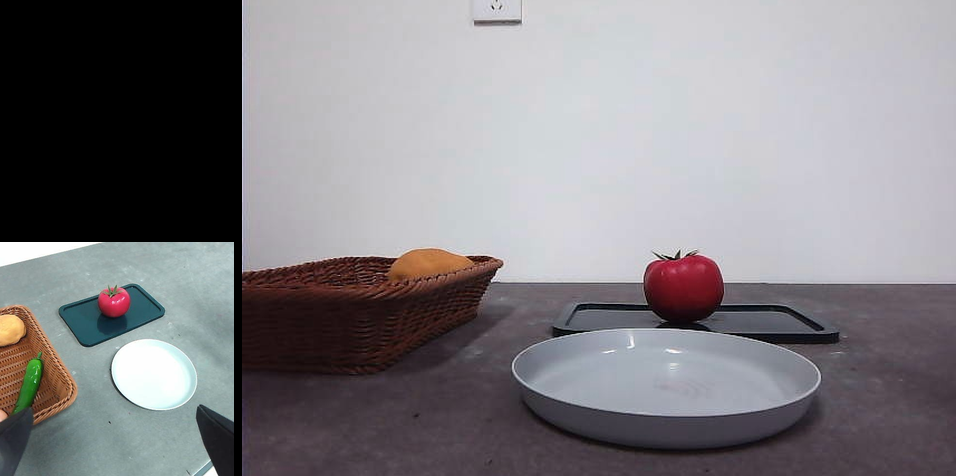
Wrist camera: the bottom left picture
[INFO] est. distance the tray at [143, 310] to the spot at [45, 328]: 0.27m
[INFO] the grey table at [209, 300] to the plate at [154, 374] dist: 0.35m
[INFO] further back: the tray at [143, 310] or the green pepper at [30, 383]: The tray
